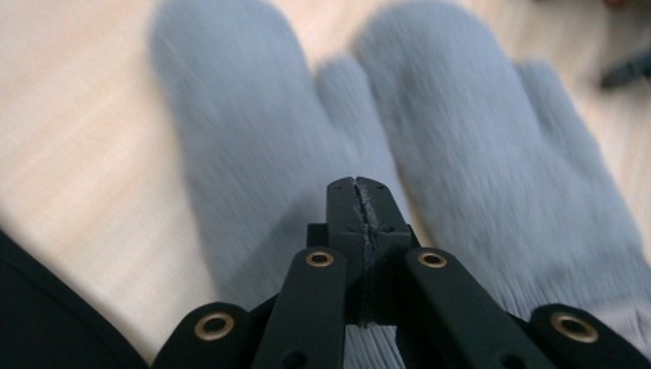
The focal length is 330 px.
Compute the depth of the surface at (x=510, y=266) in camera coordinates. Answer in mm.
Roughly 137 mm from the viewpoint.

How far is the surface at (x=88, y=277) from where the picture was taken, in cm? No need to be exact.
It's roughly 14 cm from the lens.

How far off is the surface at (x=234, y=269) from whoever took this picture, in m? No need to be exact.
Looks like 0.13 m.

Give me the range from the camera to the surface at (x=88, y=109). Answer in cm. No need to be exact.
17 cm from the camera.

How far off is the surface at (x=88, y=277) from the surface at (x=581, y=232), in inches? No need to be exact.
8 in or so.

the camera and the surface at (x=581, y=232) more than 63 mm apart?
yes

